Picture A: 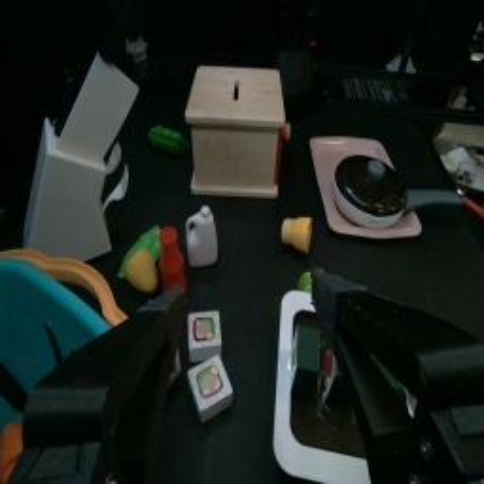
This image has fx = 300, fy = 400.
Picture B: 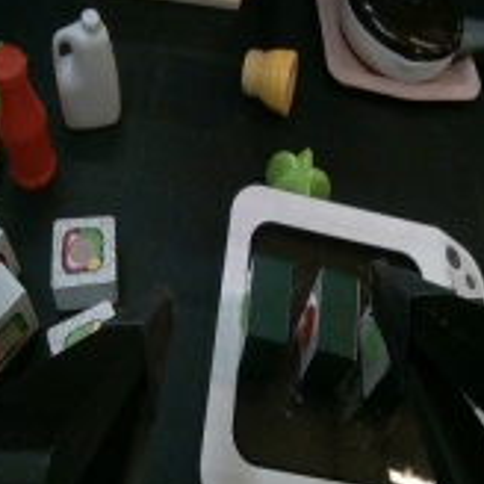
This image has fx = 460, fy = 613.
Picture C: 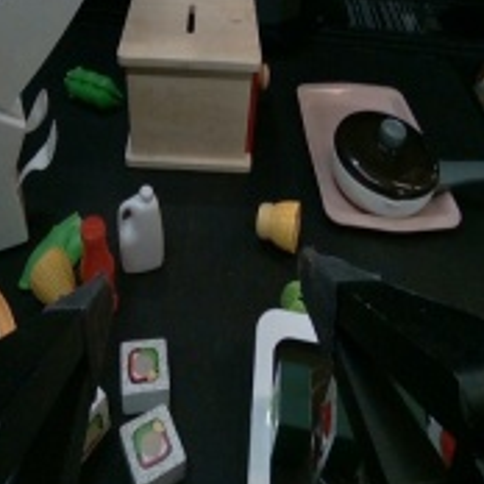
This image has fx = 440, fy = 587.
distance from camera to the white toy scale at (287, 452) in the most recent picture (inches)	11.0
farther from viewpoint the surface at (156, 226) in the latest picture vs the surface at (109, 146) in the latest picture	surface at (109, 146) in the latest picture
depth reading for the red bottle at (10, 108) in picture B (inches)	10.5
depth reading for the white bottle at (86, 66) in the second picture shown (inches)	11.9
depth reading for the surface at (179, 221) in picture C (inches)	17.6
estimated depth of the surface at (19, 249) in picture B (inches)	11.5
